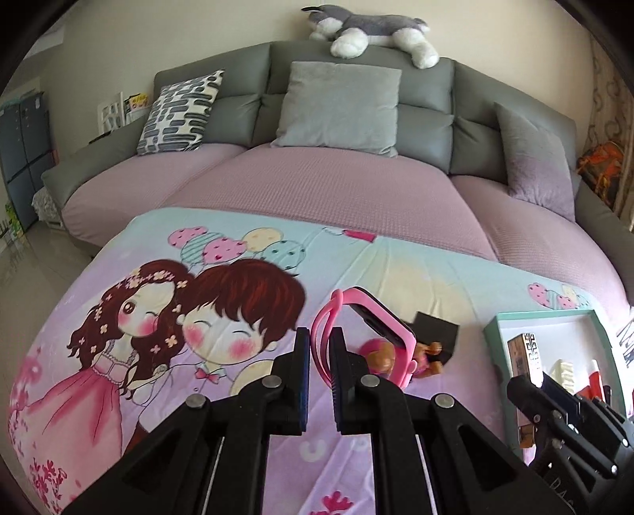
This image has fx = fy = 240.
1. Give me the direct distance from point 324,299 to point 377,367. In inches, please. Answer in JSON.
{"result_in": 4.2}
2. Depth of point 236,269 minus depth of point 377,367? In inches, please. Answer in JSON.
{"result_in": 4.4}
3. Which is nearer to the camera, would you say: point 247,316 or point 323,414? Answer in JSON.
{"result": "point 323,414"}
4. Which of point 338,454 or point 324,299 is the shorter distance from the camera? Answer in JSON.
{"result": "point 338,454"}
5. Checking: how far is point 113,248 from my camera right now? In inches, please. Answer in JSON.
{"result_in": 12.7}
